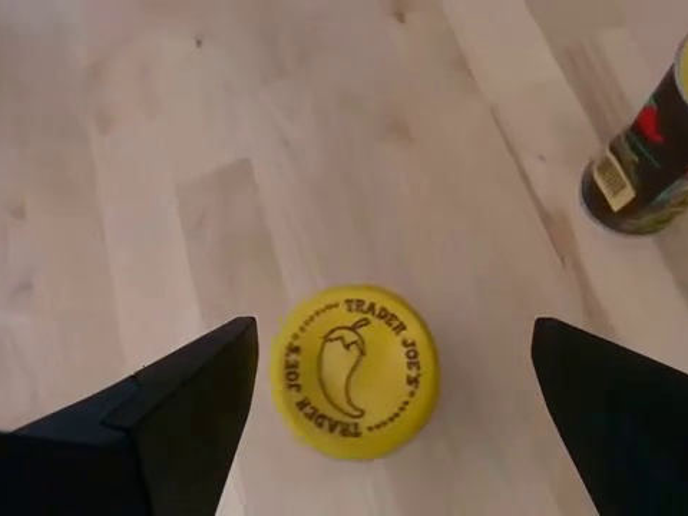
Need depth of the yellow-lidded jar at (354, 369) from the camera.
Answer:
129 millimeters
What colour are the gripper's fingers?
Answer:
The gripper's fingers are black.
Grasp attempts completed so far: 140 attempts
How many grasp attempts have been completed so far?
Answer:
So far, 140 attempts have been completed.
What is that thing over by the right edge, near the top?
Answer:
It is a dark cylindrical container with a barcode and a bit of red on its side.
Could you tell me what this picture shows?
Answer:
A gripper's two dark fingers sit on either side of a round yellow Trader Joe's lid with a pepper drawing, on a pale wooden surface with a dark cylindrical container off to the right.
